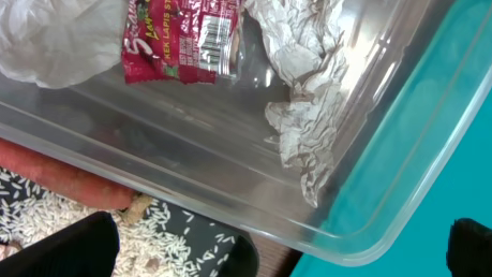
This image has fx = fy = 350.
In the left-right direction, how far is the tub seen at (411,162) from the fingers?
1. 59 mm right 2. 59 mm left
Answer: 1.
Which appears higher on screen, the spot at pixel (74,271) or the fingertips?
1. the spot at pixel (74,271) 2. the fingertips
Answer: 2.
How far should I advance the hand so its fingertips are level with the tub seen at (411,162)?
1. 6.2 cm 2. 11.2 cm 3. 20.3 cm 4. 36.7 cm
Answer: 1.
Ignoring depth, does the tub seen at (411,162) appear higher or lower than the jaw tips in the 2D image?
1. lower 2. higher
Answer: 2.
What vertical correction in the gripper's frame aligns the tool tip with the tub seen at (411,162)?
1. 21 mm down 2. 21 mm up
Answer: 1.
